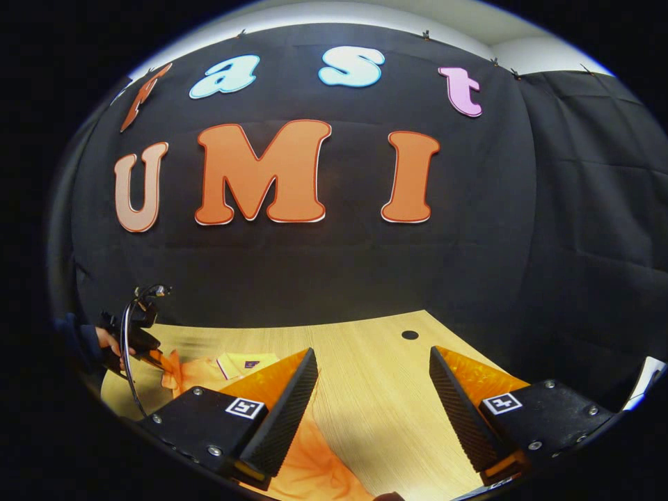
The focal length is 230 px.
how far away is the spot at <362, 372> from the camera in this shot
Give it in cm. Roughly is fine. 44 centimeters
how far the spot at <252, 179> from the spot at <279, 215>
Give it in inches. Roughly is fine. 5 inches
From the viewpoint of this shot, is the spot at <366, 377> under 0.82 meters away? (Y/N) Y
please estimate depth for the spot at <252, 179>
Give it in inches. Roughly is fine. 20 inches
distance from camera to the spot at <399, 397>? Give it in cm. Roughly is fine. 34 centimeters
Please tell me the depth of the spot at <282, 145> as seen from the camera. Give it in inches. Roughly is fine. 19 inches
